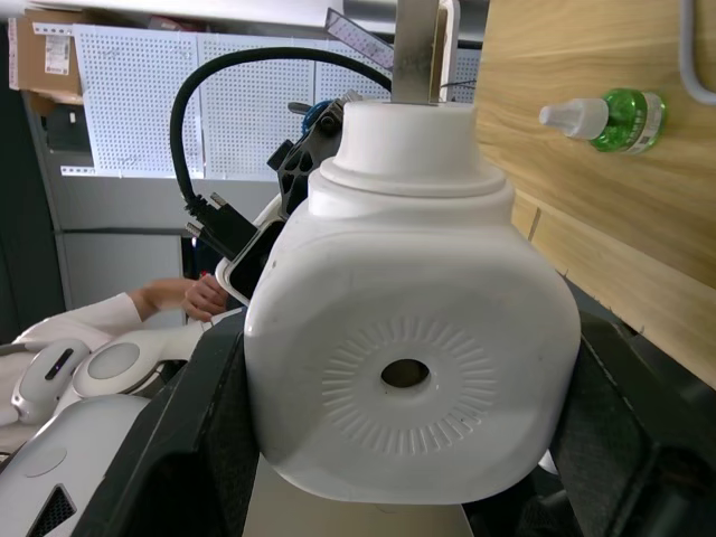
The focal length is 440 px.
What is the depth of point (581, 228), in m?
0.392
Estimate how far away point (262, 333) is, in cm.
6.8
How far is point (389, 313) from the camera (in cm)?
6.8
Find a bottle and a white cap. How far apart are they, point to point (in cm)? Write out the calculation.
Bottle: pixel (622, 122), depth ≈ 30.4 cm
White cap: pixel (580, 118), depth ≈ 30.6 cm
Difference in the image plane ≈ 3.0 cm
Depth difference = 30.6 − 30.4 = 0.2 cm
Straight-line distance = √(difference in the image plane² + depth difference²) = √(3.0² + 0.2²) = 3.0 cm
